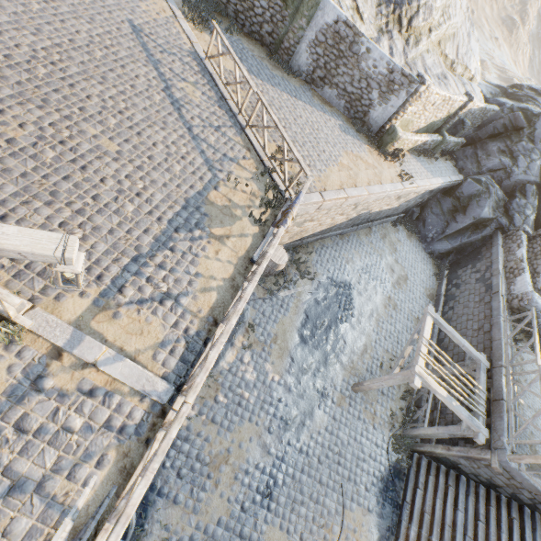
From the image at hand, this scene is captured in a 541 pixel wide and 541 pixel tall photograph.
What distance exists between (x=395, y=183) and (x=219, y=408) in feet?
40.1

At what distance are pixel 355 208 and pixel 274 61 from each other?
8.20 m

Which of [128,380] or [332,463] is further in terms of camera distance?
[332,463]

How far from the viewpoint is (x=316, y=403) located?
34.2 ft

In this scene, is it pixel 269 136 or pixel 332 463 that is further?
pixel 269 136

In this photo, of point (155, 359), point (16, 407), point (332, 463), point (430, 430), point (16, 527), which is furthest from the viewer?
point (430, 430)

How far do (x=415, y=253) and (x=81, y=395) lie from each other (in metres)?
18.6

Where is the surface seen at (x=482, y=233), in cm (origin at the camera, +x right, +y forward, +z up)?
(1299, 1803, 224)

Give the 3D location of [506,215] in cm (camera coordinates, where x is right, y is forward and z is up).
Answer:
(1426, 1780, 332)

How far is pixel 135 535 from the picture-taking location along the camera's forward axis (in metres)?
6.72

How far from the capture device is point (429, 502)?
1007 cm

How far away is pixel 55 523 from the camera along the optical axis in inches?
159

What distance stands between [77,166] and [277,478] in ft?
32.5

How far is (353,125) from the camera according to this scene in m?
15.0

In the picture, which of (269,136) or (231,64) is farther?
(231,64)

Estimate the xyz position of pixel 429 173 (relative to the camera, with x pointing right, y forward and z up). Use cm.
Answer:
(916, 1698, 561)

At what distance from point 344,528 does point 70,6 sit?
18.1 meters

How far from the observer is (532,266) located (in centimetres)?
1545

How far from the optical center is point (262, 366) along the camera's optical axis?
10126 millimetres

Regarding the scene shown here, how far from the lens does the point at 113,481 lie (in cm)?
451

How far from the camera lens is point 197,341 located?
6139mm

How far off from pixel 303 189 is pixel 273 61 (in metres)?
9.64

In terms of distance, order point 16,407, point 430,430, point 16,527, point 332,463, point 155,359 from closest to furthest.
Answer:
point 16,527 → point 16,407 → point 155,359 → point 332,463 → point 430,430
